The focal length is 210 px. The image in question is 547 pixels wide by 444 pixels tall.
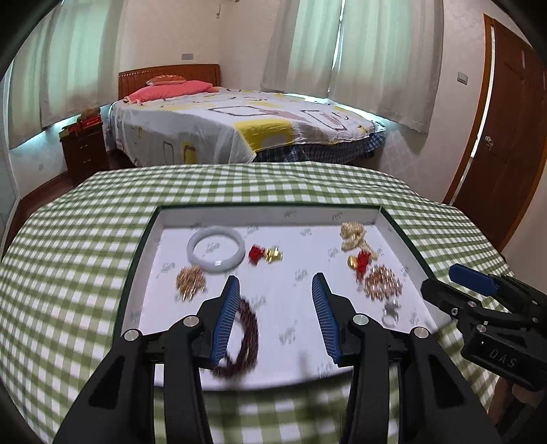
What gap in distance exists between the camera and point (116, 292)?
174 millimetres

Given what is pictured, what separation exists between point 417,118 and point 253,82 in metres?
1.800

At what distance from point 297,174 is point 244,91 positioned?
6.597ft

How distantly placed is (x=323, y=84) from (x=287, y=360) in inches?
78.44

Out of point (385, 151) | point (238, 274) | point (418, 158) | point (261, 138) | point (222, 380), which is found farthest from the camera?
point (385, 151)

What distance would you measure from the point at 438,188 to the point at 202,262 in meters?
1.859

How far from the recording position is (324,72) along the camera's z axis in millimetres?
1428

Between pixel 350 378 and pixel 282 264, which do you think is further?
pixel 282 264

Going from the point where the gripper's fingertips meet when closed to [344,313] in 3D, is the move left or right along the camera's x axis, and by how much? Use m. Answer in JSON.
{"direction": "right", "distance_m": 0.029}

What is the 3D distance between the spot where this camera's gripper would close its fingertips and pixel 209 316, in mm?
59

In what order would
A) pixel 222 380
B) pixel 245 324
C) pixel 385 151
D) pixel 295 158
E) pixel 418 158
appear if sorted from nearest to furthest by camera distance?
1. pixel 222 380
2. pixel 245 324
3. pixel 295 158
4. pixel 418 158
5. pixel 385 151

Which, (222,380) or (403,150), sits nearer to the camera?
(222,380)

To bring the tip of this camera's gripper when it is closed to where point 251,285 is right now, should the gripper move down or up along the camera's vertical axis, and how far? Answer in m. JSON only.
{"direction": "down", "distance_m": 0.025}

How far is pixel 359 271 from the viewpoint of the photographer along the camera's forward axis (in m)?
0.236

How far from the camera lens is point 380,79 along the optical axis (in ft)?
3.809

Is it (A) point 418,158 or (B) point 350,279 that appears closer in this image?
(B) point 350,279

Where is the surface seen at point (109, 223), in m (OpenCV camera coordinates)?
(-0.261, -0.007, 0.254)

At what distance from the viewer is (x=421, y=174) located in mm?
1394

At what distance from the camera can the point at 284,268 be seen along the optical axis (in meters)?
0.237

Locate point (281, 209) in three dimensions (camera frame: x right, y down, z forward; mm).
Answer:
(8, -26, 282)

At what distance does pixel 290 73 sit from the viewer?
1588 mm

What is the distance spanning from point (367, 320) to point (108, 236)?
1.067 feet

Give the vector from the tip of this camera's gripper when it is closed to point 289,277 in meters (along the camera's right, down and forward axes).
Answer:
(0.015, 0.019, 0.096)

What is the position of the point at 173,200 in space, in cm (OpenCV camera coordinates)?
(-17.0, -4.7, 31.8)

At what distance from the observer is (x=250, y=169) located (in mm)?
457

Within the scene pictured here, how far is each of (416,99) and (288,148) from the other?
1294 millimetres

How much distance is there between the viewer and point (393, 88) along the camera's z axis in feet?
3.768
